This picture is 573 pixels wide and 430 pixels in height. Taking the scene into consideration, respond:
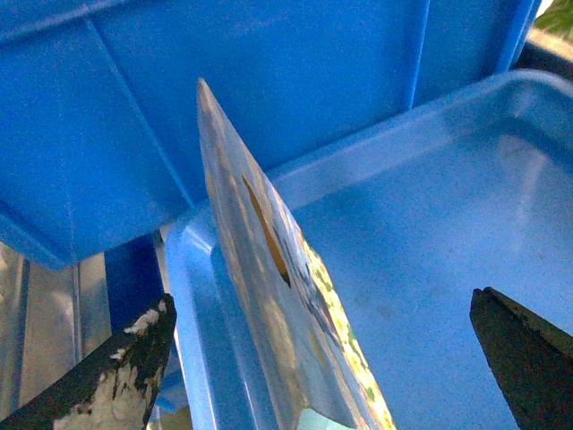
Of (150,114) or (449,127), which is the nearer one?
(150,114)

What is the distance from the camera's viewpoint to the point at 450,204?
266mm

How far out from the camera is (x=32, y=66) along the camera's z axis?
160 millimetres

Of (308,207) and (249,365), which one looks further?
(308,207)

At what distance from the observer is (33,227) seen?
0.22 m

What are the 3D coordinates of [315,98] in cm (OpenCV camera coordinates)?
(1.4, -8.4, 24.6)

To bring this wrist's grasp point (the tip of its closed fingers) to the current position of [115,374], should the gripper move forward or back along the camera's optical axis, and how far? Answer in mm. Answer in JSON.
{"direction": "back", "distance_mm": 32}

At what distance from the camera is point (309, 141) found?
271 mm

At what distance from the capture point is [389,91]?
0.881ft

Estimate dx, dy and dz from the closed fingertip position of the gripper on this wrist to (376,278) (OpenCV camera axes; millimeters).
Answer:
(46, 15, 142)

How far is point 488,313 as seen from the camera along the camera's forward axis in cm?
9.3

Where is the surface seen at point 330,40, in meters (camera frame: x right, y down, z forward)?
(0.022, -0.111, 0.220)

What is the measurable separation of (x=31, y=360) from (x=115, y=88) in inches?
7.35

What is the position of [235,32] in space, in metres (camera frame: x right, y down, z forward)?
(-0.032, -0.101, 0.190)

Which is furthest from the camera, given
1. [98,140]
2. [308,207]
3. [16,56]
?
[308,207]

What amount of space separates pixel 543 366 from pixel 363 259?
0.578 ft

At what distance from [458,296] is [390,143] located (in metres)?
0.13

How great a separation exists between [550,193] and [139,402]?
290 mm

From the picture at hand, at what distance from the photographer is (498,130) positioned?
0.983ft

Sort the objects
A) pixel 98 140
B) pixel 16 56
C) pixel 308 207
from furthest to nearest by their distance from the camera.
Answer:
pixel 308 207
pixel 98 140
pixel 16 56

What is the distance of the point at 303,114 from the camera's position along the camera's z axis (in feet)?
0.82

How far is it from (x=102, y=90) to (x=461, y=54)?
0.25m

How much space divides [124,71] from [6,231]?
123 mm

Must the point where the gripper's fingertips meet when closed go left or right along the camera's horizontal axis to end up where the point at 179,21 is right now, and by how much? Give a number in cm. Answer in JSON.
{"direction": "left", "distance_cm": 6.5}

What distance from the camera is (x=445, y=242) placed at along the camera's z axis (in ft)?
0.82

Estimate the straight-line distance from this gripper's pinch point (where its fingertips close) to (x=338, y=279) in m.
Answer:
0.15
